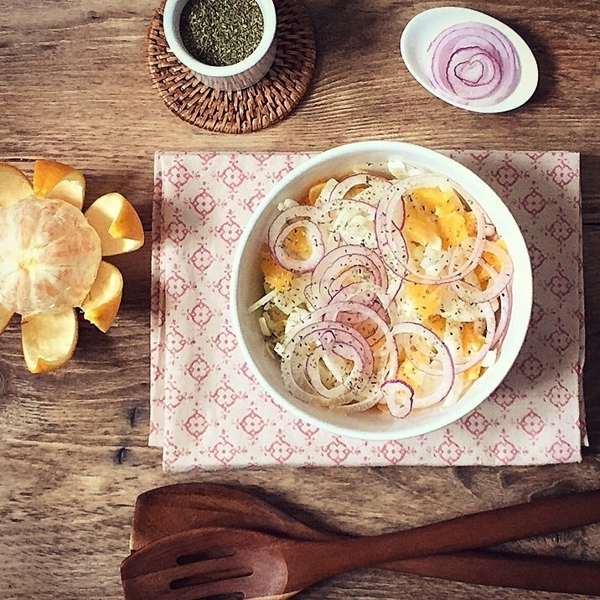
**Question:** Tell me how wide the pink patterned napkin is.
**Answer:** 302 millimetres

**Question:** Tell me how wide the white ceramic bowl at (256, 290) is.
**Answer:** 194 millimetres

